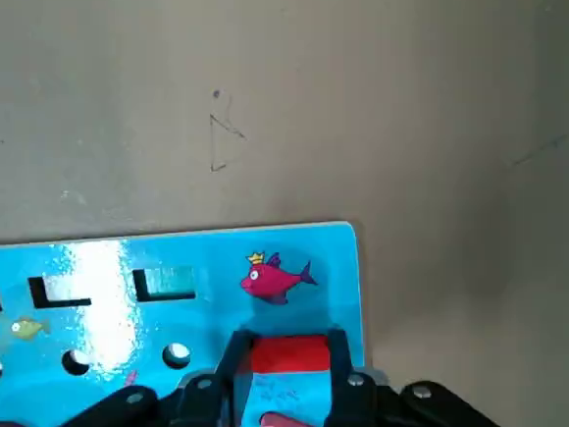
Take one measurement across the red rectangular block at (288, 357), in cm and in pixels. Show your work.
Actual size ≈ 1.4 cm
Endpoints: (288, 336), (289, 372)
Size in the image = √((289 - 288)² + (372 - 336)²) = 36 px
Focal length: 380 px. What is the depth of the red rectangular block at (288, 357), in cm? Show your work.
Distance from the camera = focal length × actual size / size in the image = 380 × 1.4 / 36 = 14.8 cm
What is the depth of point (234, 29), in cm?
14.3
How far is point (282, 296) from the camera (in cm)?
16.0
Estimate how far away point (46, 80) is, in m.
0.148
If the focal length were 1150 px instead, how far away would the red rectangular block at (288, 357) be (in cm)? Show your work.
Distance from the camera = focal length × actual size / size in the image = 1150 × 1.4 / 36 = 44.7 cm
